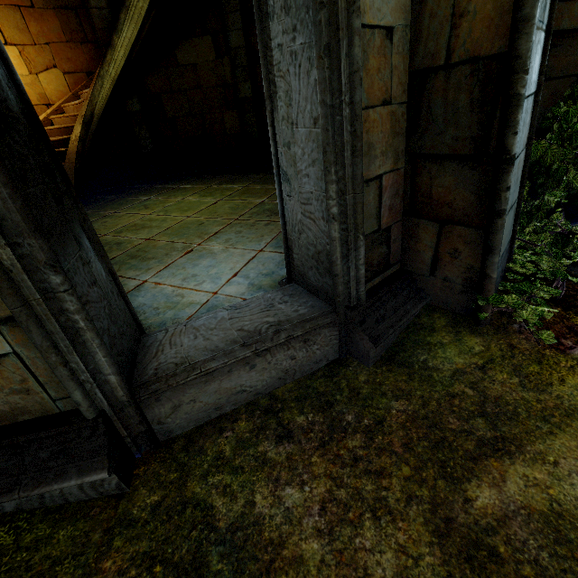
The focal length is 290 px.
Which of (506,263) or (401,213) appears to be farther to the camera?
(506,263)

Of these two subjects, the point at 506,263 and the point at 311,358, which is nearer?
the point at 311,358

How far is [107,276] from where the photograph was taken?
2.03m

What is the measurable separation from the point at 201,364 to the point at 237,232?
3.18m

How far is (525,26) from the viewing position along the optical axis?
5.05 feet

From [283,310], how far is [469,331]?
5.19 feet

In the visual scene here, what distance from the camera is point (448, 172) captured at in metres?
2.17

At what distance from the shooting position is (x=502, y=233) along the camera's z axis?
2078 mm

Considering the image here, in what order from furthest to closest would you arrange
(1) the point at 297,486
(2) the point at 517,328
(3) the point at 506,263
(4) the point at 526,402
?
1. (3) the point at 506,263
2. (2) the point at 517,328
3. (4) the point at 526,402
4. (1) the point at 297,486

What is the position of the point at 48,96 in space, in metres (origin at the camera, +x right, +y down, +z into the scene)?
(-6.22, -4.98, 7.47)

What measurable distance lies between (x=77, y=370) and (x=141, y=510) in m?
0.95

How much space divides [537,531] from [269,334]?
1825 mm

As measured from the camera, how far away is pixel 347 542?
5.05 ft

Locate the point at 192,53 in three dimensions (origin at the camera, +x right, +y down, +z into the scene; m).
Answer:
(-2.75, -6.72, 8.25)

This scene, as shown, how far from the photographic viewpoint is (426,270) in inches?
105

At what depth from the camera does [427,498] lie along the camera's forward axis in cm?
164

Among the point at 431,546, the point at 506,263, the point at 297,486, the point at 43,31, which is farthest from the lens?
the point at 43,31

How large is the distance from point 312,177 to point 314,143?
0.74ft

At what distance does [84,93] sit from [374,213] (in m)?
8.52

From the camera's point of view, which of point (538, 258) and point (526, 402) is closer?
point (526, 402)

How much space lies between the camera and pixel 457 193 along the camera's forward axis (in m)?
2.19

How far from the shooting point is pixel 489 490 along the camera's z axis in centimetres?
161

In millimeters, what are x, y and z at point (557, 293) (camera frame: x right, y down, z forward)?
(2313, 35, 2488)
